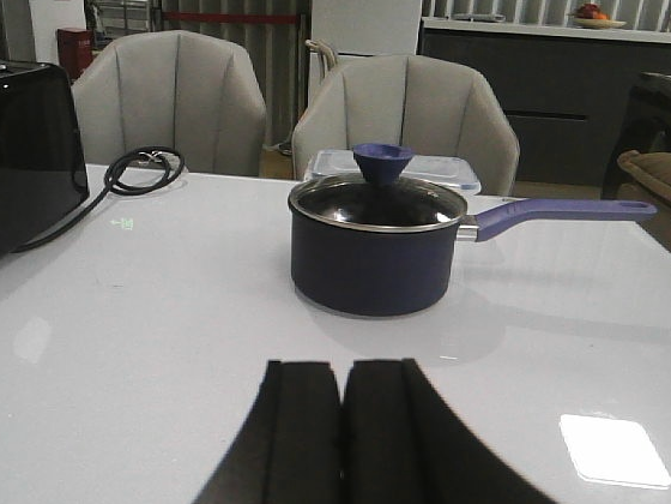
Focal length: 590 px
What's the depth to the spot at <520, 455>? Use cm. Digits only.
39.1
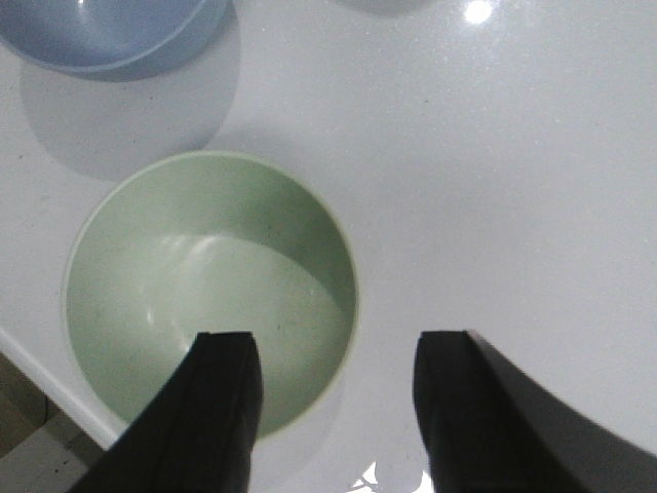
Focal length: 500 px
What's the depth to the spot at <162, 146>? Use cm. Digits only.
28.8
